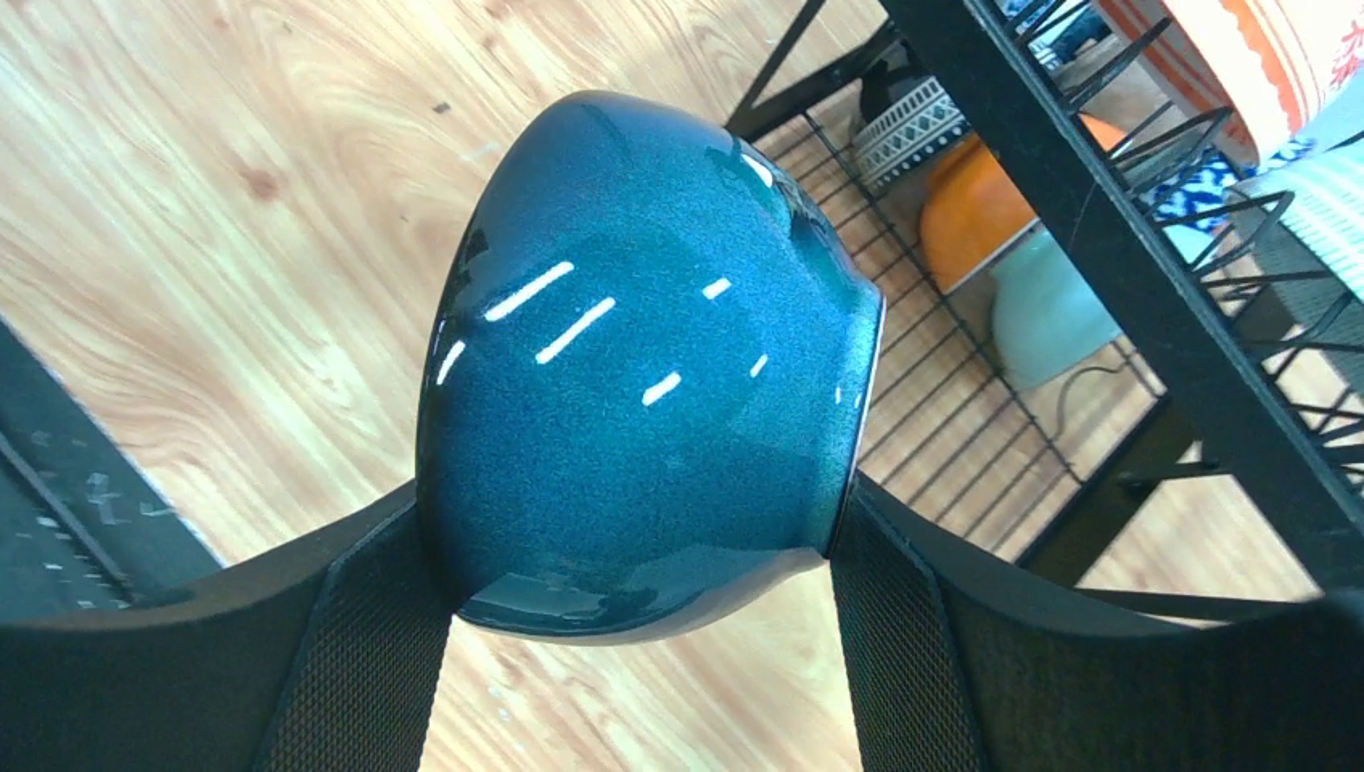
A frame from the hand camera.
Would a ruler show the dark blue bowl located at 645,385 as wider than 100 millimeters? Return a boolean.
false

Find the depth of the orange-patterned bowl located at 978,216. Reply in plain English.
344 millimeters or so.

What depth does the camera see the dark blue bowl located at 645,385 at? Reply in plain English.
Somewhere near 103 millimeters.

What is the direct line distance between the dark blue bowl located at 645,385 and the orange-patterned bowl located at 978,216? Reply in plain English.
The distance is about 299 millimeters.

